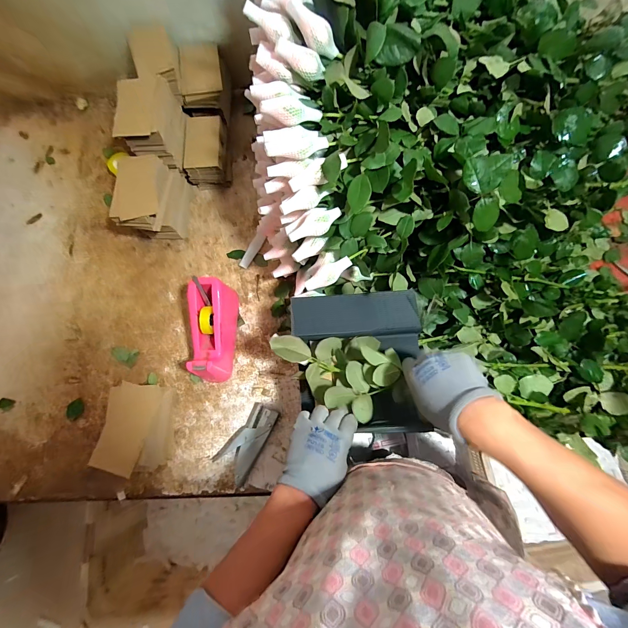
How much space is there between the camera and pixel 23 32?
686 millimetres

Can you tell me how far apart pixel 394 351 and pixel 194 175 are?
598 mm

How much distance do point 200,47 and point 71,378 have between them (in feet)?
2.582

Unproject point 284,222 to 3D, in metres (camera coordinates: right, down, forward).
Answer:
(-0.048, -0.149, 0.494)

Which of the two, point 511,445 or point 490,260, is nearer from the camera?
point 511,445

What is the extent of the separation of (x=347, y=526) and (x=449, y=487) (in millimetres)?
178

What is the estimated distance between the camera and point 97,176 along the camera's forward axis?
2.548ft

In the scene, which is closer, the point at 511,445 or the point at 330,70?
the point at 511,445

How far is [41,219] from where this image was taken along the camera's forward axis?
0.756m

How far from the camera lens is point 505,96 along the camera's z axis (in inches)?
18.13

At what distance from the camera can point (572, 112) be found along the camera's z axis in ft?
1.355

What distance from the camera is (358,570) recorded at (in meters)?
0.236

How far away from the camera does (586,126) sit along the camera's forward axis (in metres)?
0.434

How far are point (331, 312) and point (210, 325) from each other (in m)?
0.246

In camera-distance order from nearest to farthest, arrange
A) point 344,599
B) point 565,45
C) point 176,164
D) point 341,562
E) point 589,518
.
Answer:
point 344,599
point 341,562
point 589,518
point 565,45
point 176,164

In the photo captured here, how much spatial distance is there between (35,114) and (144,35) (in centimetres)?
43.4

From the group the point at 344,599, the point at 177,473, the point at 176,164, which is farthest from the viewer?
the point at 176,164

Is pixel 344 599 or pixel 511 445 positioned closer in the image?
pixel 344 599

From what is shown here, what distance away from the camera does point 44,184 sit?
77.8cm

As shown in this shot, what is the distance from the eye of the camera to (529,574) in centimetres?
21.8

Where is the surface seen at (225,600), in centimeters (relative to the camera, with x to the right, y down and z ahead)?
(-9.2, 29.8, 31.6)

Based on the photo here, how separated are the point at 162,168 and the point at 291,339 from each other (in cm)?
48.0

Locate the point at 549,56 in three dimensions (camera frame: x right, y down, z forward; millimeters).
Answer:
(357, -391, 461)
